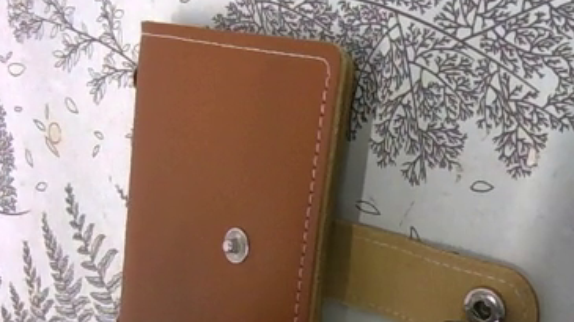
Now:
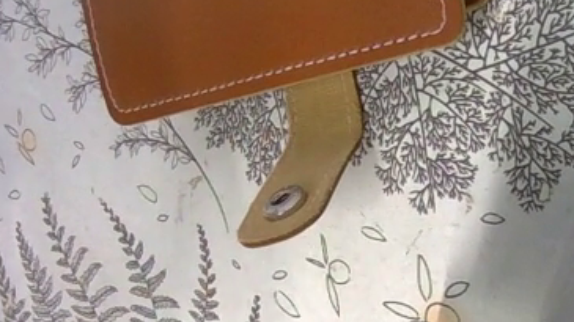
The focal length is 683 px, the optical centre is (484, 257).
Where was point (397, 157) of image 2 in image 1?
[389, 130]
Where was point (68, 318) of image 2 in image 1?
[87, 304]
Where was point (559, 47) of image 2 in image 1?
[543, 11]
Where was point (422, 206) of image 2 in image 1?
[414, 177]
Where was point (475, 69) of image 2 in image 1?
[463, 38]
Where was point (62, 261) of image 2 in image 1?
[82, 249]
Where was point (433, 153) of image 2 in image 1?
[424, 123]
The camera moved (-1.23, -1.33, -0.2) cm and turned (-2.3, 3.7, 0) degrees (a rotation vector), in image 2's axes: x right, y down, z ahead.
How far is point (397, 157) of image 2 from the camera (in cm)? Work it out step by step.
Same point in image 1: (389, 130)
Lens distortion: small
Without the rotation = (389, 130) rotated by (2.3, -3.7, 0) degrees = (343, 100)
Disparity in y = 100 - 157 = -57 px
Pixels from centre = 100 - 257 = -157 px
Depth = (focal length * move down - pixels from centre * move ahead) / disparity = (683 * (-1.33) - (-157) * (-0.2)) / (-57) = (-908.39 - 31.4) / (-57) = -939.79 / (-57) = 16.5 cm
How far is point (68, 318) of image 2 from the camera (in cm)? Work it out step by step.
Same point in image 1: (87, 304)
Lens distortion: small
Without the rotation = (87, 304) rotated by (2.3, -3.7, 0) degrees = (26, 278)
Disparity in x = 26 - 68 = -42 px
Pixels from centre = 26 - 484 = -458 px
Depth = (focal length * move right - pixels from centre * move ahead) / disparity = (683 * (-1.23) - (-458) * (-0.2)) / (-42) = (-840.09 - 91.6) / (-42) = -931.69 / (-42) = 22.2 cm
